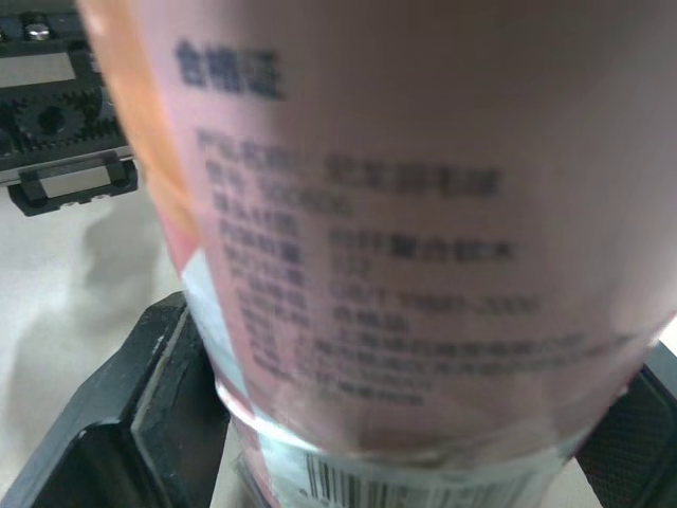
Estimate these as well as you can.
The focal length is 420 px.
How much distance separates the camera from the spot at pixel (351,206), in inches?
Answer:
About 1.6 in.
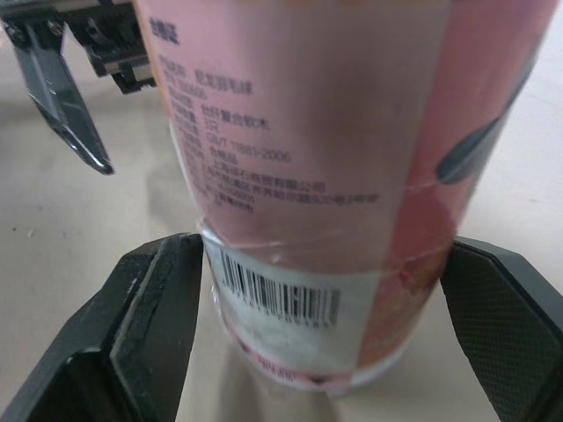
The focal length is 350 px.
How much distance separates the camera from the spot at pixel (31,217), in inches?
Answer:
About 5.9 in.
